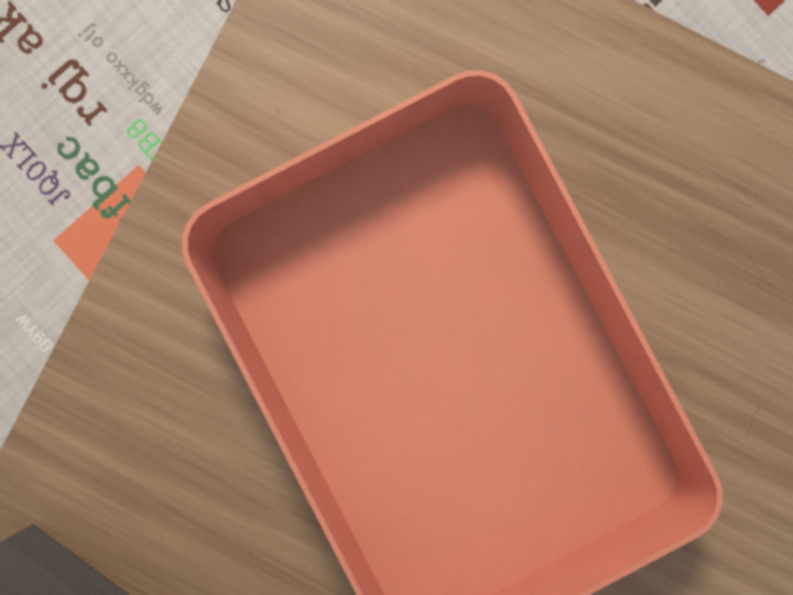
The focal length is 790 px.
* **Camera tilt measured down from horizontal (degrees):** 88
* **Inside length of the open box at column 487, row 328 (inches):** 6
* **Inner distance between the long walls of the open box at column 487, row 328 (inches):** 4
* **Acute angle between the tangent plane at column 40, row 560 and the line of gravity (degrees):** 0
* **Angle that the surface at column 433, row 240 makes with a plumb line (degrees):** 90
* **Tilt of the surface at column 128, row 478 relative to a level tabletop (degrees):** 0
